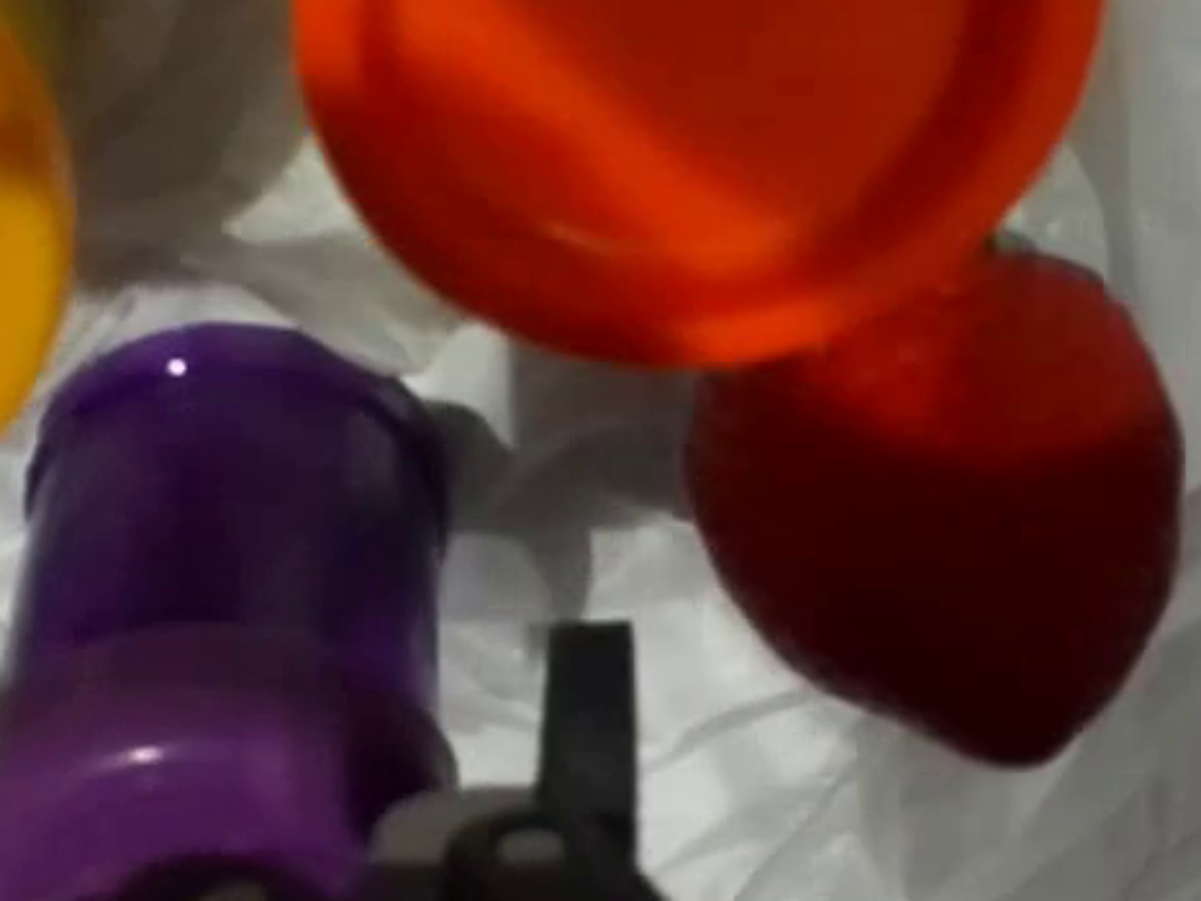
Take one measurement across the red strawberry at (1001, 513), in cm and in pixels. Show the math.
Physical span ≈ 3.9 cm
Edge pixels: (757, 625), (1177, 433)
Apparent span = √((1177 − 757)² + (625 − 433)²) = 462 px
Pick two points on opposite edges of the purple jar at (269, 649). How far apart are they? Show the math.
Physical span ≈ 3.8 cm
Edge pixels: (12, 652), (435, 648)
Apparent span = √((435 − 12)² + (652 − 648)²) = 423 px
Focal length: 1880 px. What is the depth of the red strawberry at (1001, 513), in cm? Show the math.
Distance from the camera = focal length × physical span ÷ apparent span = 1880 × 3.9 ÷ 462 = 15.9 cm
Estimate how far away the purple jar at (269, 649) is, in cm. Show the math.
Distance from the camera = focal length × physical span ÷ apparent span = 1880 × 3.8 ÷ 423 = 16.9 cm
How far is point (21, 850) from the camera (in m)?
0.158
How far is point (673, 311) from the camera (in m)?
0.128
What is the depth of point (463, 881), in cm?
12.0
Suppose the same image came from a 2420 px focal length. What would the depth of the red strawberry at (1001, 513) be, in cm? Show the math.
Distance from the camera = focal length × physical span ÷ apparent span = 2420 × 3.9 ÷ 462 = 20.4 cm
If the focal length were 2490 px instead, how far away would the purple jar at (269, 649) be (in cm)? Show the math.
Distance from the camera = focal length × physical span ÷ apparent span = 2490 × 3.8 ÷ 423 = 22.4 cm
